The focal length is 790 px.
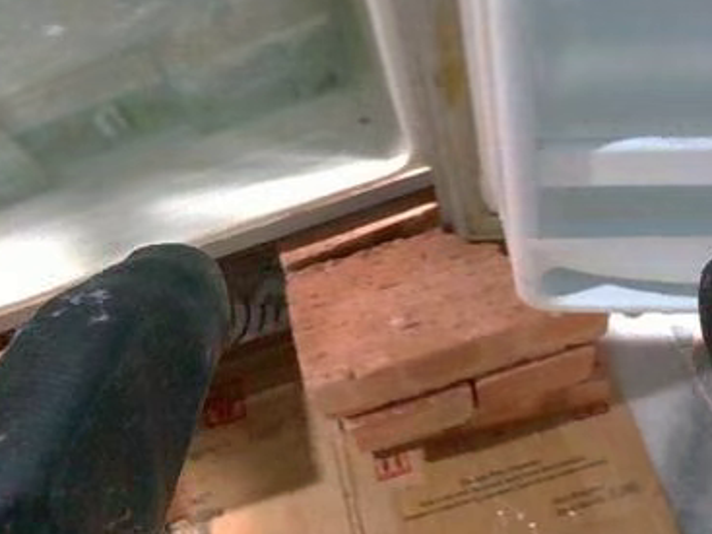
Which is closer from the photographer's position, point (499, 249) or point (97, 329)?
point (97, 329)

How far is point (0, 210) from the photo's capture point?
574 millimetres

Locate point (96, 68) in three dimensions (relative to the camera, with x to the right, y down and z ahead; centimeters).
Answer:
(-16.6, -12.7, 51.1)

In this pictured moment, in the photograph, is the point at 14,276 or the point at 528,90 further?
the point at 14,276

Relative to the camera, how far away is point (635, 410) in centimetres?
65.8

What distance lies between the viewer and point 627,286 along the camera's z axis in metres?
0.40

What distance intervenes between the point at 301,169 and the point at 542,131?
24.9 centimetres

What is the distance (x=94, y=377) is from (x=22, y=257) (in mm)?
526

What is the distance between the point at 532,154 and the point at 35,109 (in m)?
0.35

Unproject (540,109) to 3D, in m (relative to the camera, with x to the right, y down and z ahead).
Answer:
(0.075, -0.064, 0.312)

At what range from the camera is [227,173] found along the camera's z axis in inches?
21.66

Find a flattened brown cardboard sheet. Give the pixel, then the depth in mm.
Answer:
[513,525], 630 mm

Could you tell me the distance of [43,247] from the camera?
0.55 metres

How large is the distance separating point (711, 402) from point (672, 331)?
0.07 metres

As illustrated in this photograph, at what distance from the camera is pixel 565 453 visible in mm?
648

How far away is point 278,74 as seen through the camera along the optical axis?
55.2 centimetres

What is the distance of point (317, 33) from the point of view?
531 millimetres

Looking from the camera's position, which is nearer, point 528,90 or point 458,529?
point 528,90
